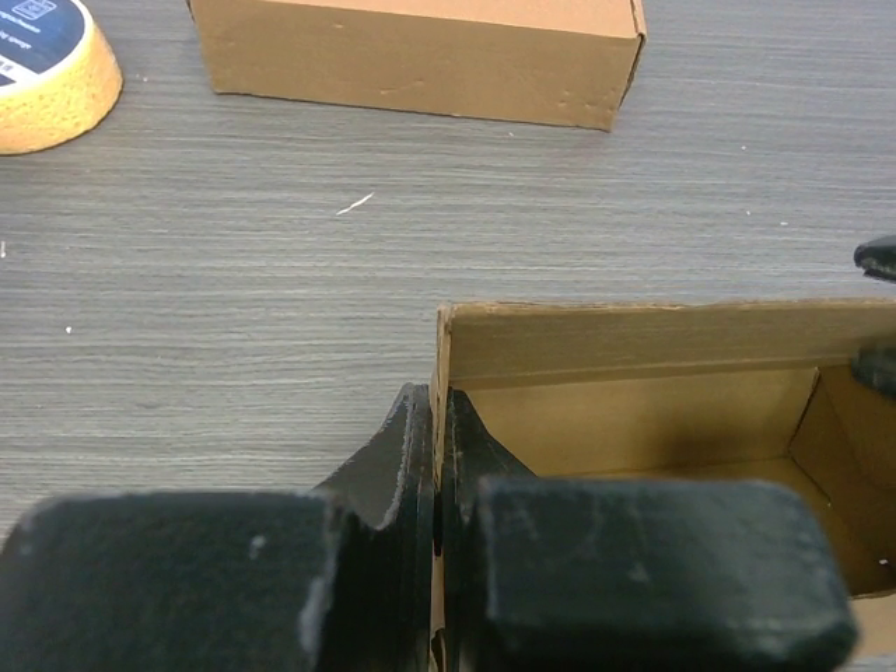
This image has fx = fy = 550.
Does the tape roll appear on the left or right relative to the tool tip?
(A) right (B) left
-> B
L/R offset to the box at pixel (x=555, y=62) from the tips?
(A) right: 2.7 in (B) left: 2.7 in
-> A
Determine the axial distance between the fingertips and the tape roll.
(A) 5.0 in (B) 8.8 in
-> B
